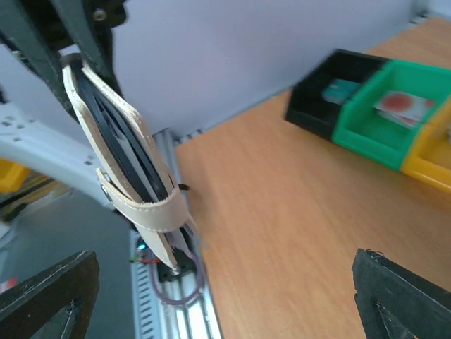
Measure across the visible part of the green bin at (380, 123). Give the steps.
Physical span ≈ 18.3 cm
Edges: (360, 153), (420, 64)
Span in the image = √((420 - 360)² + (153 - 64)²) = 107 px
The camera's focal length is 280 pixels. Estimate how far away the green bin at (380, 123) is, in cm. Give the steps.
Distance = focal length × physical span / span in the image = 280 × 18.3 / 107 = 47.9 cm
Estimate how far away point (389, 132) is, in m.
0.493
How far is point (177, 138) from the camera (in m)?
0.755
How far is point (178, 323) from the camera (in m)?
0.416
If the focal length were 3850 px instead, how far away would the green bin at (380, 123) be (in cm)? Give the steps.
Distance = focal length × physical span / span in the image = 3850 × 18.3 / 107 = 658.5 cm
